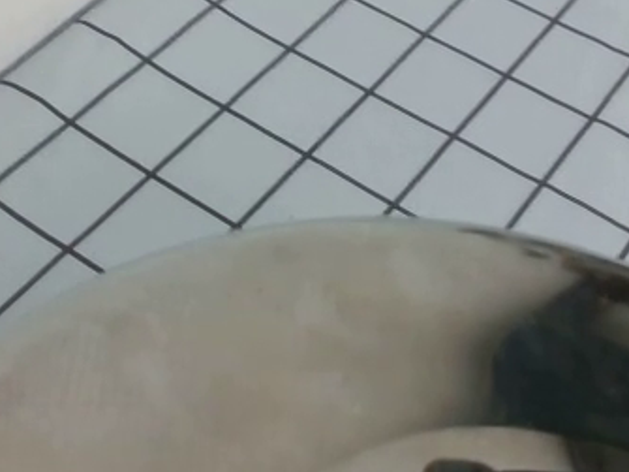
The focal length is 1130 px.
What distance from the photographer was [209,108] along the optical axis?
0.45m

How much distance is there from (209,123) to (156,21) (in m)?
0.06

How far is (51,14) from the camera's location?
0.47m

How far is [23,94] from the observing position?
1.449 feet

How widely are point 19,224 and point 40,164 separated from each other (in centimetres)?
3.0

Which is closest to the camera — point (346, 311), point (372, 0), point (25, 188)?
point (346, 311)

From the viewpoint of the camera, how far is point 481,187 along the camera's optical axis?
0.44 m

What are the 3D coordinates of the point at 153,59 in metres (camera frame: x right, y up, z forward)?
(-0.066, 0.073, 0.465)

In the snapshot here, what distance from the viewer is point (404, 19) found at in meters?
0.50

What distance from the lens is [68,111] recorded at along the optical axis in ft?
1.44

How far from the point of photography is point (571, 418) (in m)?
0.18

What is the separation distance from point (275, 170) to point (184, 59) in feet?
0.23

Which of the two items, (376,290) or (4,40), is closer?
(376,290)

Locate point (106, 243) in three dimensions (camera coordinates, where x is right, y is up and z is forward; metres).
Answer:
(-0.074, -0.003, 0.398)

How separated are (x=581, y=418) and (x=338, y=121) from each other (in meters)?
0.29

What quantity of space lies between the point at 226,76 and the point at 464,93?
99 mm

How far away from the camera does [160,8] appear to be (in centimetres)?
48.6

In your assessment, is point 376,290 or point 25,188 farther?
point 25,188

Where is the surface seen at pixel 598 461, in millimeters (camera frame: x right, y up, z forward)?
(43, -35, 177)

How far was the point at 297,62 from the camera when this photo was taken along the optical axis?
476 millimetres

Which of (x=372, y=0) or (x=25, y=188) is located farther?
(x=372, y=0)

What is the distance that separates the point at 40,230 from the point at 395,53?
17.6 centimetres

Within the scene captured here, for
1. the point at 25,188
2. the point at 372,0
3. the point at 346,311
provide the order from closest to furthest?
the point at 346,311
the point at 25,188
the point at 372,0
